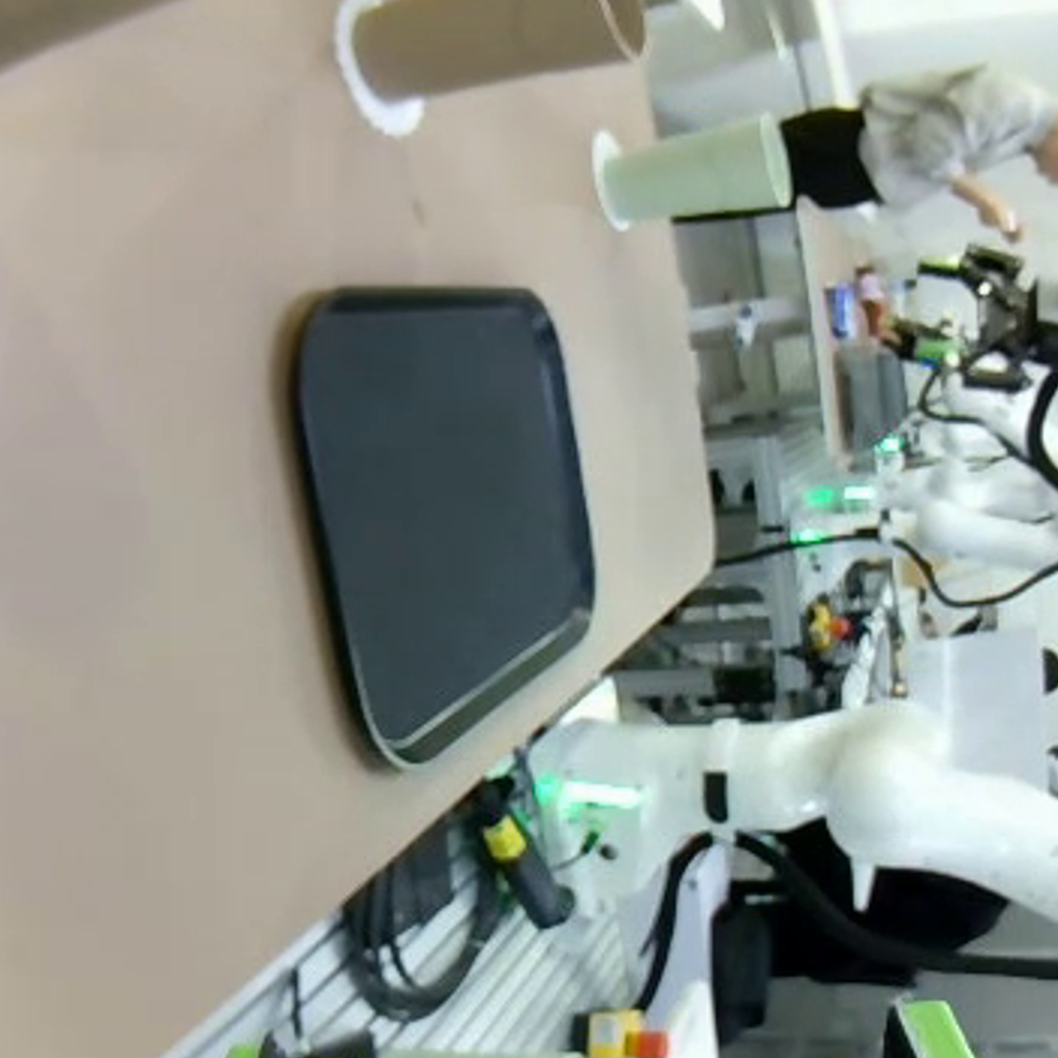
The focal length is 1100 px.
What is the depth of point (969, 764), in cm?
244.0
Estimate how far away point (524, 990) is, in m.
1.06
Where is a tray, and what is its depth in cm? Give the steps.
Pixel: (443, 509)
Edges: (410, 290), (483, 716)
Apparent size = √((483 − 410)² + (716 − 290)²) = 432 px
Actual size ≈ 26.3 cm
Depth = focal length × actual size / apparent size = 1100 × 26.3 / 432 = 67.0 cm
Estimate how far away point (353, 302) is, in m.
0.56
